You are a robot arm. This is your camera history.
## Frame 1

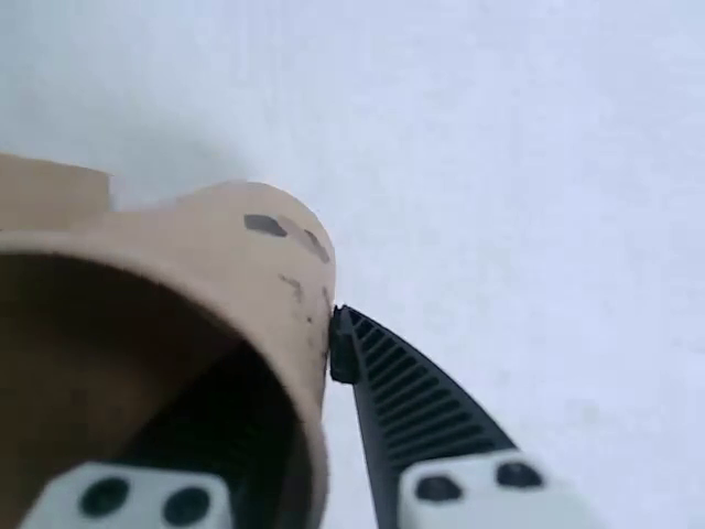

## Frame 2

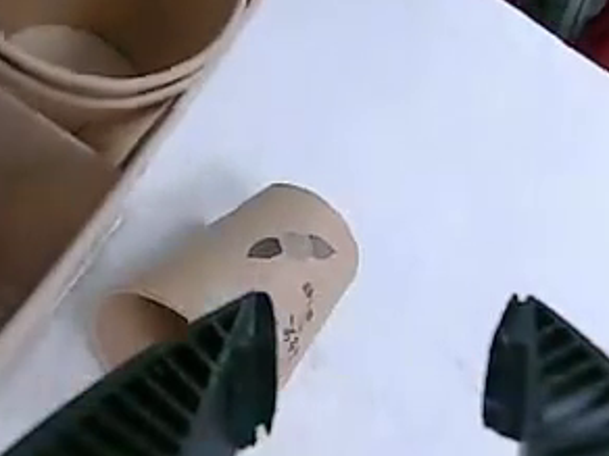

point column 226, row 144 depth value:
417 mm
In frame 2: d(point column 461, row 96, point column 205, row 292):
229 mm
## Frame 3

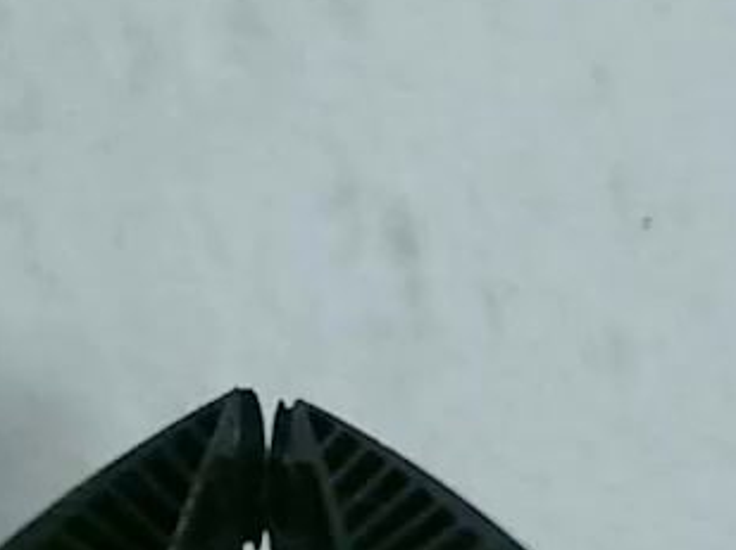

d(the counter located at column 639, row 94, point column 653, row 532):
85 mm
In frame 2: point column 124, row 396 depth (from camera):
111 mm
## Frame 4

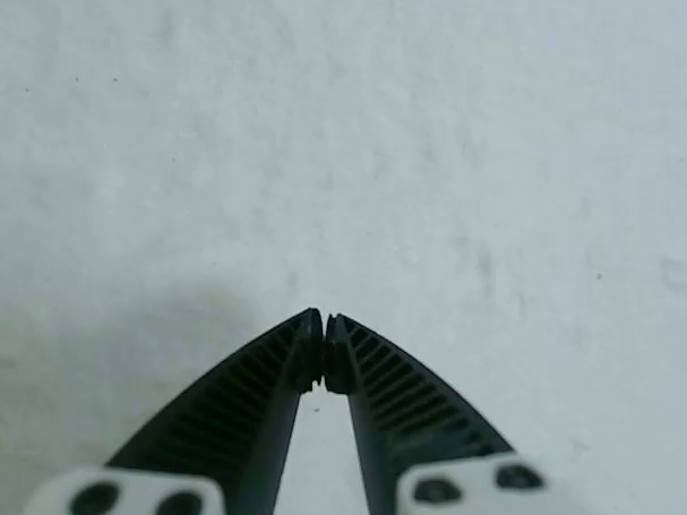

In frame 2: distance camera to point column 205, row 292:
307 mm
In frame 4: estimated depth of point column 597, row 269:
208 mm
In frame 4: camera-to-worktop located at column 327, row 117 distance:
187 mm
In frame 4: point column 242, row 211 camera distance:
172 mm
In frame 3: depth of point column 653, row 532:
195 mm
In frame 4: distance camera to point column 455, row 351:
185 mm
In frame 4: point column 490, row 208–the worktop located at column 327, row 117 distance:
72 mm
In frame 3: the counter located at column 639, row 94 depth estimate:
216 mm
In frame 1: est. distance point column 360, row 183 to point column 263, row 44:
63 mm
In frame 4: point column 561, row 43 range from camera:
222 mm
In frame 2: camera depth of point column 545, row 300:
455 mm
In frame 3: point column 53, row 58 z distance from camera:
177 mm
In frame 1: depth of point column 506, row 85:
195 mm
